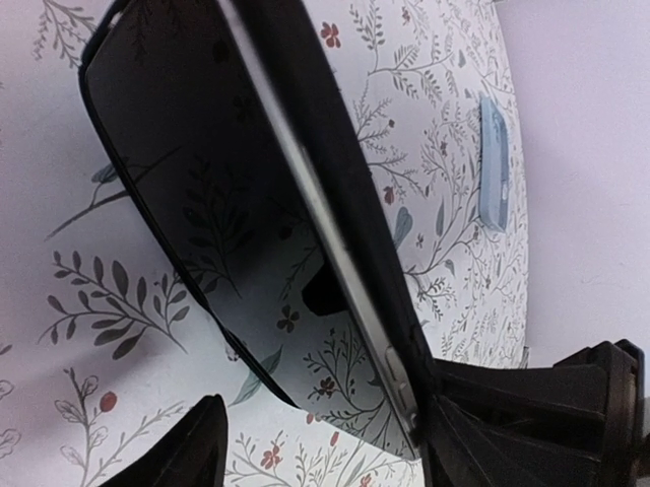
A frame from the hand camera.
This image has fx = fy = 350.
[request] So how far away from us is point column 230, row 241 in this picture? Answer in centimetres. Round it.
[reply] 7 cm
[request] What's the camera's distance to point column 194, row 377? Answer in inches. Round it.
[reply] 5 in
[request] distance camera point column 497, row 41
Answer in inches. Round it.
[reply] 18 in
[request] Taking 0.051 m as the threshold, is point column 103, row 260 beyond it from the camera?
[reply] yes
